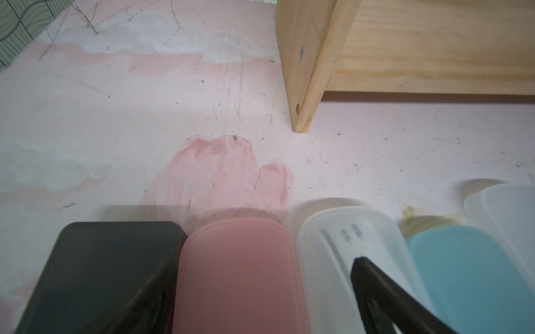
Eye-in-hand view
fingers to the pink case located at (237, 274) forward along the gripper's axis (millimetres) = 11
pre-approach end effector alignment for the black case located at (101, 274) (millimetres) = left by 90 / down by 10
TCP correction for the pink case located at (237, 274) (millimetres) = left by 16 / down by 21
the frosted case located at (342, 253) lateral side relative to the gripper = right
the frosted case located at (342, 253) approach depth from the gripper tips (millimetres) = 24
